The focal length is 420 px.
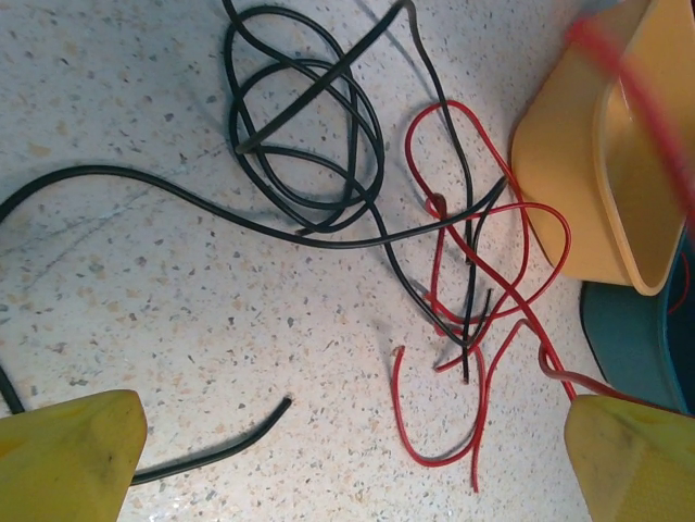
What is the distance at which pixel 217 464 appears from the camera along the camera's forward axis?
166 millimetres

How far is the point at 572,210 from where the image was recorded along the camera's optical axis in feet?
0.886

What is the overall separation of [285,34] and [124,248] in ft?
0.373

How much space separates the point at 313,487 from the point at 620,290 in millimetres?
290

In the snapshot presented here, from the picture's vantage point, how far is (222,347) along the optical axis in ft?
0.548

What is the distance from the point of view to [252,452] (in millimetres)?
175

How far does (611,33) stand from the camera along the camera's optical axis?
0.295 meters

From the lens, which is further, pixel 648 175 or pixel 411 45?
pixel 648 175

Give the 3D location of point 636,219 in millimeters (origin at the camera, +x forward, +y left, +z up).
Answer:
(362, -250, 36)

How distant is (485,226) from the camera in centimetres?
28.0

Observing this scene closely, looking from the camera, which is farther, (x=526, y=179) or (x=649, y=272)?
(x=649, y=272)

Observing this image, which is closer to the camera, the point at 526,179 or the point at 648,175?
the point at 526,179

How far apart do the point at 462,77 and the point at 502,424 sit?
0.767 ft

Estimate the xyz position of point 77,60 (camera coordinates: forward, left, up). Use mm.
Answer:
(136, 88, 65)

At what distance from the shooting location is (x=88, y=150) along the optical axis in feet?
0.453

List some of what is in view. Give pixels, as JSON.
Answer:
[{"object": "red cable", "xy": [496, 280]}, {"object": "black cable", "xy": [304, 141]}]

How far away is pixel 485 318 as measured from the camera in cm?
27.7

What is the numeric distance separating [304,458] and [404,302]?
0.305 feet
